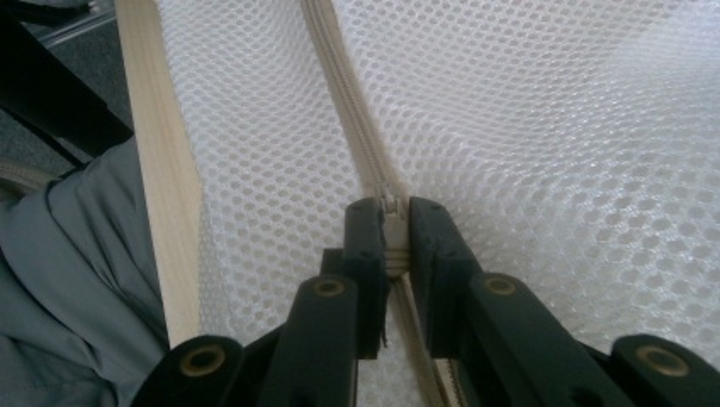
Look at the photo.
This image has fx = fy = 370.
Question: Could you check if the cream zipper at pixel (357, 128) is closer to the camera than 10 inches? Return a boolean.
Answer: True

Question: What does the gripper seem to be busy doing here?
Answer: Sliding a zipper open or closed

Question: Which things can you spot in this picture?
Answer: I can see a black gripper, white mesh fabric with a beige zipper, a pale wooden edge, and some grey cloth at the left.

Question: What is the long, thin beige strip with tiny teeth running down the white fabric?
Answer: A zipper

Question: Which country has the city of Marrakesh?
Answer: Marrakesh is in Morocco.

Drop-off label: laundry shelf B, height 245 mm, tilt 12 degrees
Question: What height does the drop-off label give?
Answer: The label gives a height of 245 mm.

